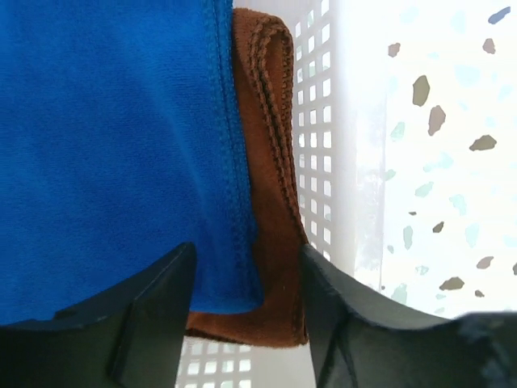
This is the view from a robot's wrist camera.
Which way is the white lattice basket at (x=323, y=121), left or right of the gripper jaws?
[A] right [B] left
A
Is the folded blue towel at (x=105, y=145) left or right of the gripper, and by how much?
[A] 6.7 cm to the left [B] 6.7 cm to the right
A
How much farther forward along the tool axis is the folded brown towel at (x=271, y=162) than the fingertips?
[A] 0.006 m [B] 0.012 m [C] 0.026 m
C
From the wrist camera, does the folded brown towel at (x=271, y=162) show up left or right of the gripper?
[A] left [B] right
B
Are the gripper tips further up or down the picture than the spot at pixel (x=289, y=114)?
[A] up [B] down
B
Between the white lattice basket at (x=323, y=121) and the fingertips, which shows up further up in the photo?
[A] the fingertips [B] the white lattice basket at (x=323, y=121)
B
